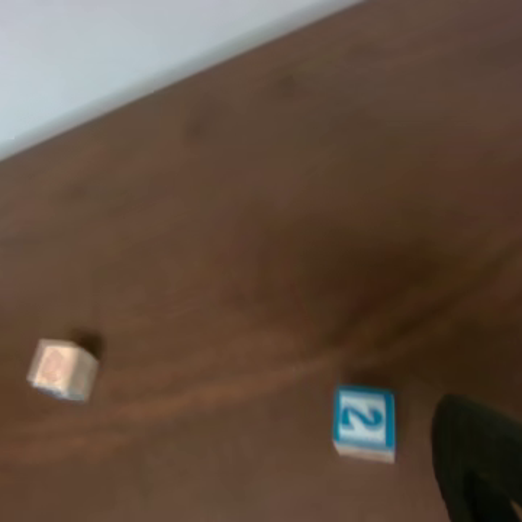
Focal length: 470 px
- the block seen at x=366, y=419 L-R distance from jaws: 3 inches to the right.
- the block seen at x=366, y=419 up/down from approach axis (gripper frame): 4 inches down.
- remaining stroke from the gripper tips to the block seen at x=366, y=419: 4 inches.
